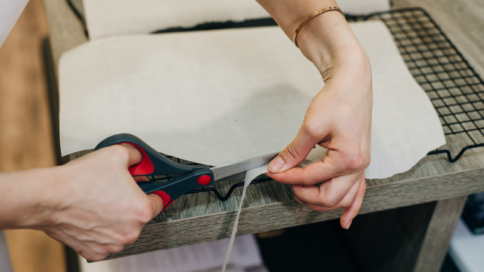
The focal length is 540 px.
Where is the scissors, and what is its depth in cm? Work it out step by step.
Pixel: (179, 169)
Edges: (94, 148), (267, 163)
Size in the image = √((267 - 94)² + (163 - 148)²) = 174 px
True size ≈ 16.0 cm
Depth = focal length × true size / size in the image = 540 × 16.0 / 174 = 49.7 cm
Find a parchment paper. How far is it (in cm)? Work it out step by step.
Pixel: (230, 95)
Edges: (59, 86), (435, 111)
Size in the image = √((435 - 59)² + (111 - 86)²) = 377 px
True size ≈ 43.1 cm
Depth = focal length × true size / size in the image = 540 × 43.1 / 377 = 61.7 cm
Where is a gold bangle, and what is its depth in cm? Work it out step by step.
Pixel: (310, 18)
Edges: (292, 38), (337, 7)
Size in the image = √((337 - 292)² + (38 - 7)²) = 55 px
True size ≈ 5.2 cm
Depth = focal length × true size / size in the image = 540 × 5.2 / 55 = 51.1 cm
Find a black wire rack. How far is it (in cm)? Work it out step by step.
Pixel: (430, 75)
Edges: (160, 30), (483, 85)
Size in the image = √((483 - 160)² + (85 - 30)²) = 328 px
True size ≈ 41.3 cm
Depth = focal length × true size / size in the image = 540 × 41.3 / 328 = 68.0 cm
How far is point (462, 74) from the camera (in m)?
0.685
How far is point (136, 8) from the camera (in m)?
0.709
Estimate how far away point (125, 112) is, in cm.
59.3
